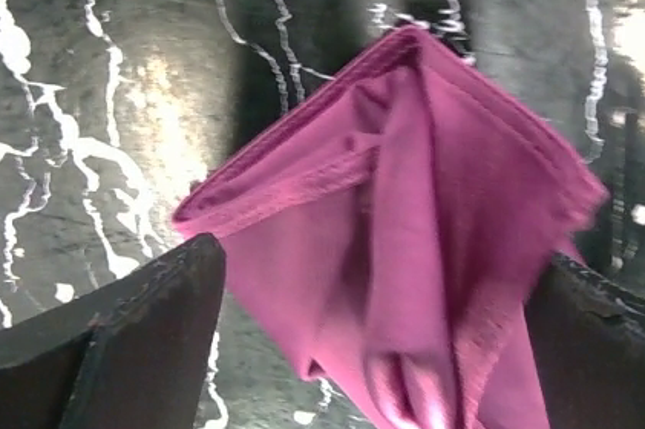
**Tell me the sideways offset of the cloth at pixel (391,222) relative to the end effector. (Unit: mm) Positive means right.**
4

